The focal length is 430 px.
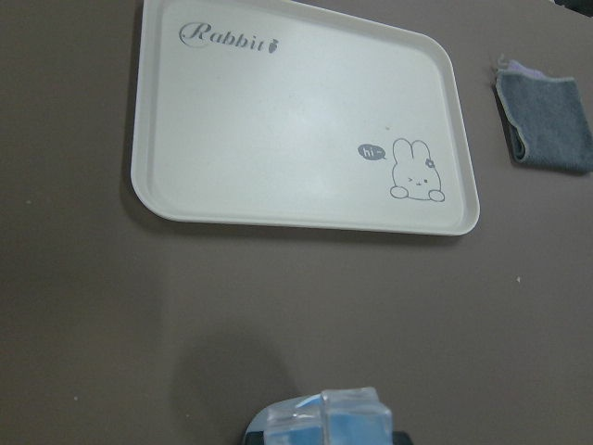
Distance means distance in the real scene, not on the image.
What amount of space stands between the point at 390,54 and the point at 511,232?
0.217 metres

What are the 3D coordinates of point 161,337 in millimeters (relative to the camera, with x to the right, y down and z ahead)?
(-90, 75, 286)

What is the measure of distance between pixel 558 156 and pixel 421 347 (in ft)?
0.923

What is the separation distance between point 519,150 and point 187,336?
15.19 inches

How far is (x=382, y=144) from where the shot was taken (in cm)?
40.2

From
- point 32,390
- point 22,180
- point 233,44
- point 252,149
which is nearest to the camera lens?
point 32,390

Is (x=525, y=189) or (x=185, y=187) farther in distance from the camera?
(x=525, y=189)

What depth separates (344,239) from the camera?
35.8cm

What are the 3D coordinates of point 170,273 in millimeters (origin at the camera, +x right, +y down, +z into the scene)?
(-88, 33, 300)

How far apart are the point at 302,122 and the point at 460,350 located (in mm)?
238

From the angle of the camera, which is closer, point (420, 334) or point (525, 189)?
point (420, 334)

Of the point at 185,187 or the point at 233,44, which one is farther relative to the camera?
the point at 233,44

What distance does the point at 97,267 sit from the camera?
285 millimetres

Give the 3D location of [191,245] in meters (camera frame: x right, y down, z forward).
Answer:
(-0.076, 0.015, 0.311)

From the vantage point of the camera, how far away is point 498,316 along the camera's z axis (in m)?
0.390

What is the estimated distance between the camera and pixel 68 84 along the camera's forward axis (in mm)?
315

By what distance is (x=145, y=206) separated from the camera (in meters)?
0.308

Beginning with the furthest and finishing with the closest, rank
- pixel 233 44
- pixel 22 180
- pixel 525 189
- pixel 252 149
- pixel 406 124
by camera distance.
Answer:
1. pixel 525 189
2. pixel 406 124
3. pixel 233 44
4. pixel 252 149
5. pixel 22 180

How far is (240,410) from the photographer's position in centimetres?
29.0

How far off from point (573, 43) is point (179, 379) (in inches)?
24.97

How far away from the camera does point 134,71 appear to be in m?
0.337

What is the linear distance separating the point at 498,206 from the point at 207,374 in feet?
1.054

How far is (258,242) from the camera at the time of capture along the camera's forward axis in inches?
13.02
